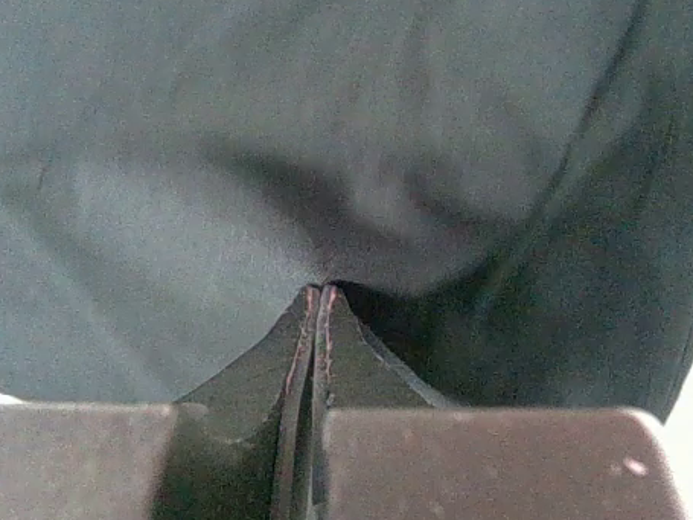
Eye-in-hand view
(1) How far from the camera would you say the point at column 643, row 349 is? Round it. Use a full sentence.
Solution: The depth of the point at column 643, row 349 is 20 centimeters.
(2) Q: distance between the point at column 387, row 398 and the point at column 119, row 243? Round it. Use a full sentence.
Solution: Taking depth into account, the point at column 387, row 398 and the point at column 119, row 243 are 24 centimeters apart.
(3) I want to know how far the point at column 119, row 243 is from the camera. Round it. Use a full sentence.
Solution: From where the picture was taken, the point at column 119, row 243 is about 29 centimeters away.
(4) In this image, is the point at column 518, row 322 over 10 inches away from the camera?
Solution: no
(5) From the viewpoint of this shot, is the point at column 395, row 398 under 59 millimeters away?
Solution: no
